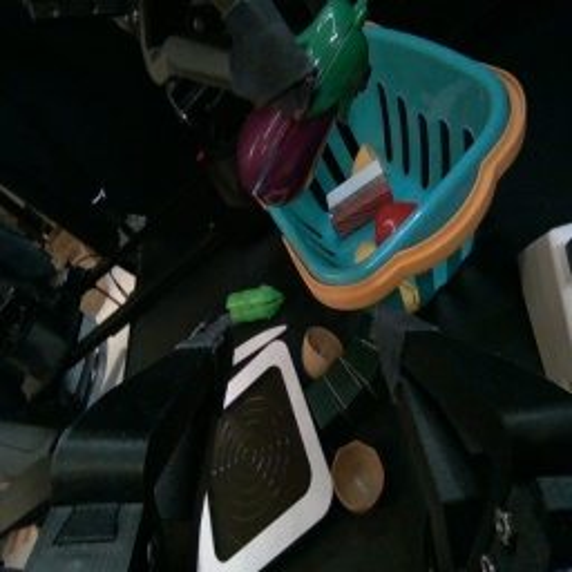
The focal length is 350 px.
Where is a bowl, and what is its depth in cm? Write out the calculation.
Location: (358, 474)
Endpoints: (331, 477), (383, 477)
Span in the image = 383 − 331 = 52 px
Real span ≈ 4.9 cm
Depth = focal length × real span / span in the image = 350 × 4.9 / 52 = 33.0 cm
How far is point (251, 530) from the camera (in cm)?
36.5
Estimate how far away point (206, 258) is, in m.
0.685
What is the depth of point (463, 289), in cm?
37.5
